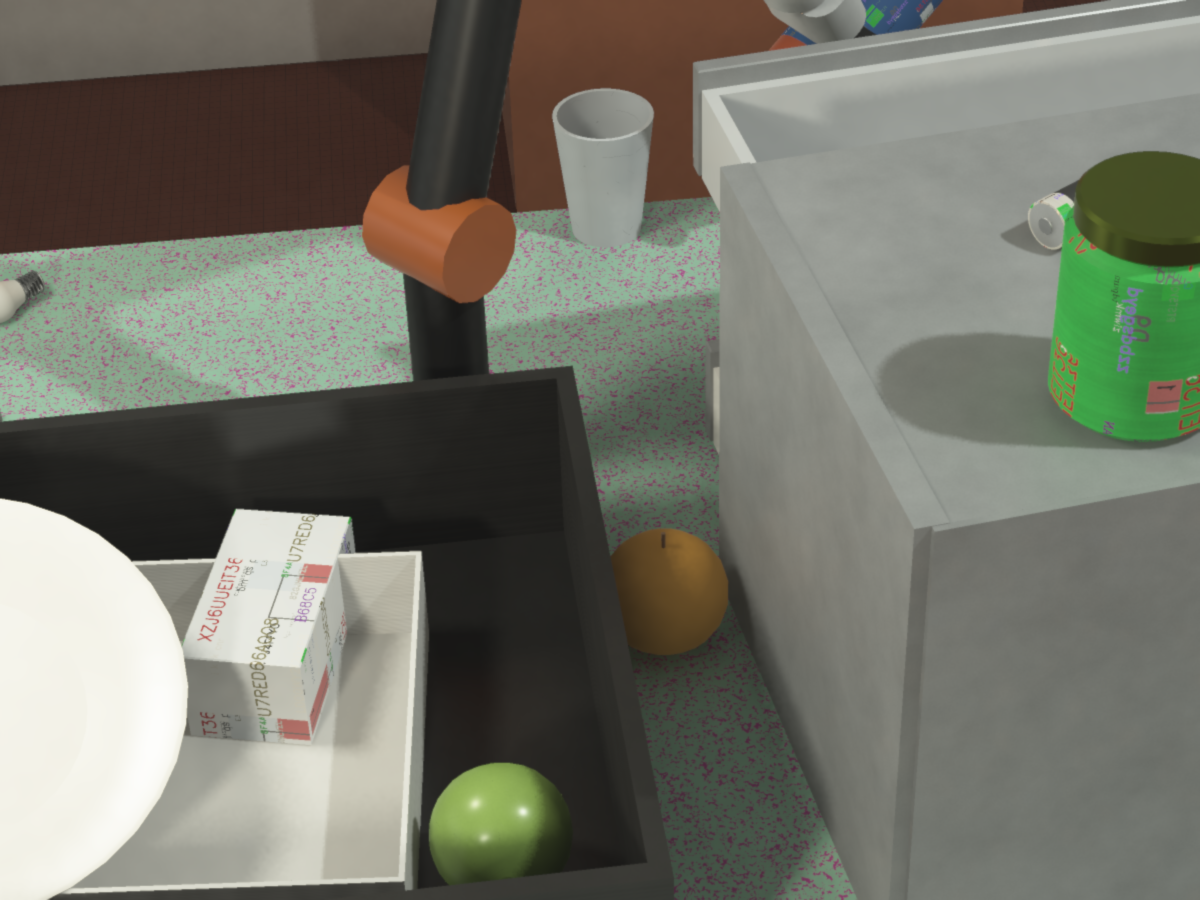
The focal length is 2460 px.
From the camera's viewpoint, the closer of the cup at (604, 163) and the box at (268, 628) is the box.
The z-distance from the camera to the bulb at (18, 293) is 1.70m.
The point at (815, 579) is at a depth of 1.25m.
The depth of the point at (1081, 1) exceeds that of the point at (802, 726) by 1.99m.
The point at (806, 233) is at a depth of 1.25m.
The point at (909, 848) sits 1.19m from the camera.
